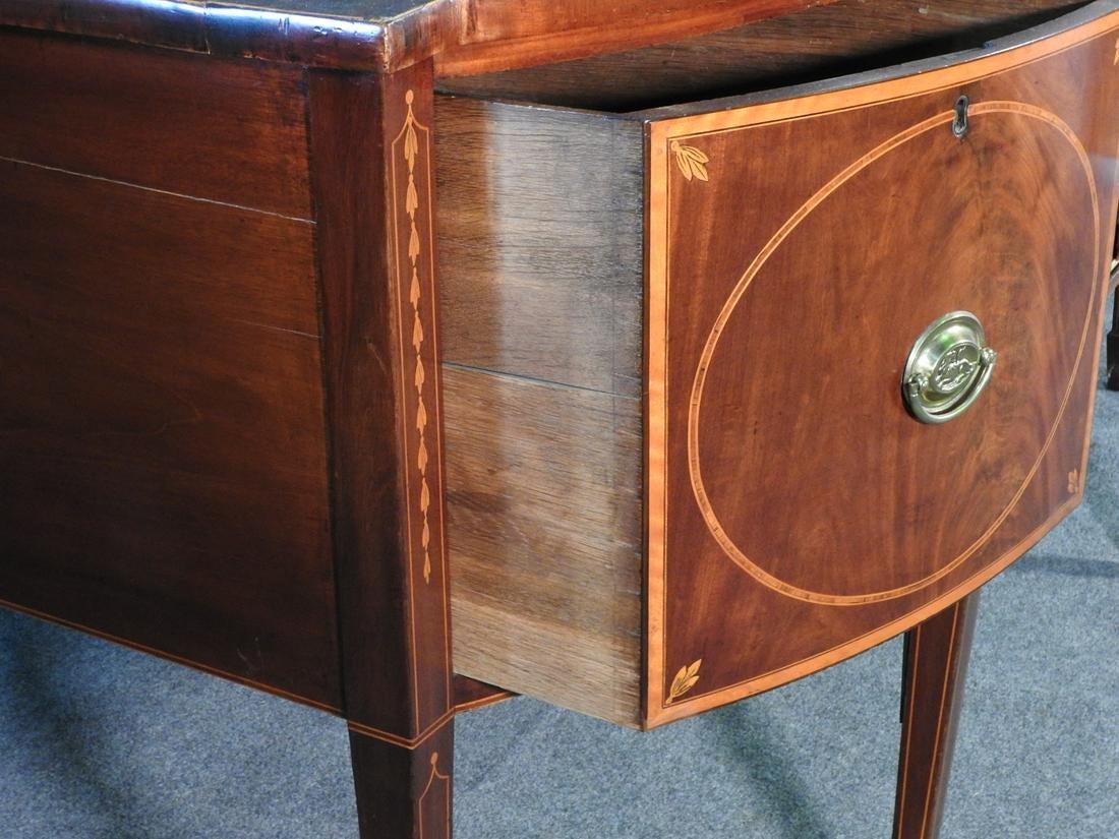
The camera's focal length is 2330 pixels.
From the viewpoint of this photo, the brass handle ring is 1.24 m away.
